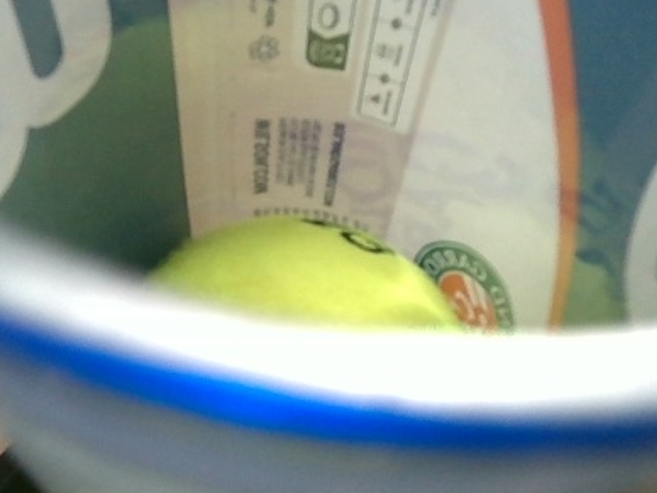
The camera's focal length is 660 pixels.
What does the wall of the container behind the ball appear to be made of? The wall of the container appears to be made of translucent plastic with a printed label.
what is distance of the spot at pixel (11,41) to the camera Around 13.3 cm
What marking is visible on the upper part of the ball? There is dark, partly visible lettering or a logo on the upper part of the ball.
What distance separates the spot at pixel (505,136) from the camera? Around 16.2 cm
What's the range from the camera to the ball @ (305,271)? Around 16.6 cm
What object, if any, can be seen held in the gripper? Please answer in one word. Nothing
